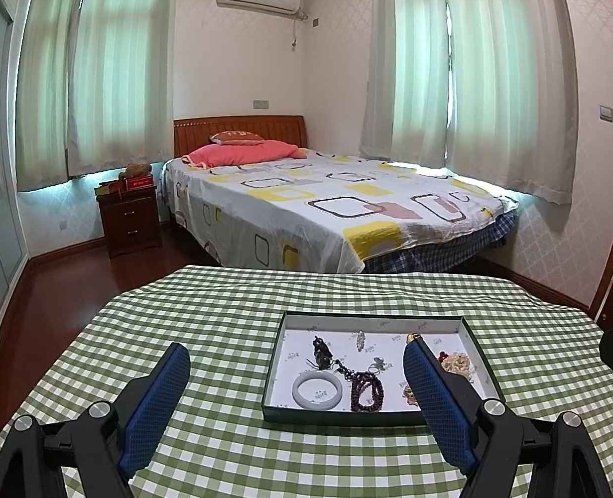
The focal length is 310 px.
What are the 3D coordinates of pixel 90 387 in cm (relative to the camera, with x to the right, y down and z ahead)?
(-34.1, 21.4, 35.6)

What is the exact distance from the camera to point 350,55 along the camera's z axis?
2336 mm

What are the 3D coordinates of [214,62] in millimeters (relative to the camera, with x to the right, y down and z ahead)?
(-817, -1716, 2327)

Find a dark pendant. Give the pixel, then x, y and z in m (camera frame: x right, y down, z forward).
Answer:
(322, 355), at (0.026, 0.168, 0.465)

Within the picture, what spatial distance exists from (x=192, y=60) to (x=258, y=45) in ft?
2.28

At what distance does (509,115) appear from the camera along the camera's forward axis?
138.4 cm

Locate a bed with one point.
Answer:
(333, 210)

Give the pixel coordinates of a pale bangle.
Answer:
(318, 391)

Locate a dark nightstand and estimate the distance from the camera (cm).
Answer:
(129, 220), 196.7 cm

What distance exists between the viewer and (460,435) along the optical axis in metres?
0.07

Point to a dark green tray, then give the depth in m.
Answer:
(343, 417), 0.329 m

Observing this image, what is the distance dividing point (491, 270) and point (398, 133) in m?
1.17

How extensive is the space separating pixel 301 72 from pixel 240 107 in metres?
0.81

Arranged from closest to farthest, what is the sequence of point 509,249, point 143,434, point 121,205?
point 143,434 → point 509,249 → point 121,205

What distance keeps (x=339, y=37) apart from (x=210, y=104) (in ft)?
4.47

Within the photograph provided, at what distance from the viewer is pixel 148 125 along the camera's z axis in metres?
2.09

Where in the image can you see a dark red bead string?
(366,392)

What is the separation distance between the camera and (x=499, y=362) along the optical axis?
43.1cm

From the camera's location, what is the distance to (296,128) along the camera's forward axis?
3.00 meters

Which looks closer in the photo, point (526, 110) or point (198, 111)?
point (526, 110)

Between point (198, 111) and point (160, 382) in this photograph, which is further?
point (198, 111)

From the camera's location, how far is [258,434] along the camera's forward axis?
0.33 metres

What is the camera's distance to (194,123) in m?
2.36
